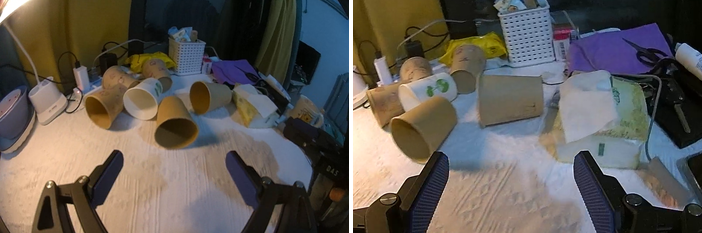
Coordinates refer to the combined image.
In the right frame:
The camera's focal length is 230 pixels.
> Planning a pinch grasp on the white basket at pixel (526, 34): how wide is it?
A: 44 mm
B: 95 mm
B
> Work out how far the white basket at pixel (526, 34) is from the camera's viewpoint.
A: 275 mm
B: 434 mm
B
